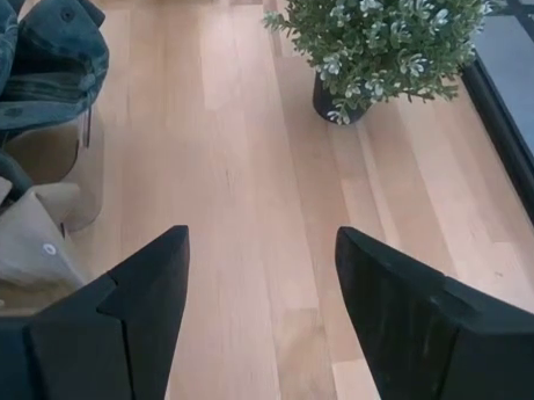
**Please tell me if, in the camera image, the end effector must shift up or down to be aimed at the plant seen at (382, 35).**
up

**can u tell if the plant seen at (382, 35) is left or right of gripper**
right

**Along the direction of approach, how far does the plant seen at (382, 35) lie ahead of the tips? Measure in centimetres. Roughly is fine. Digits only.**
23

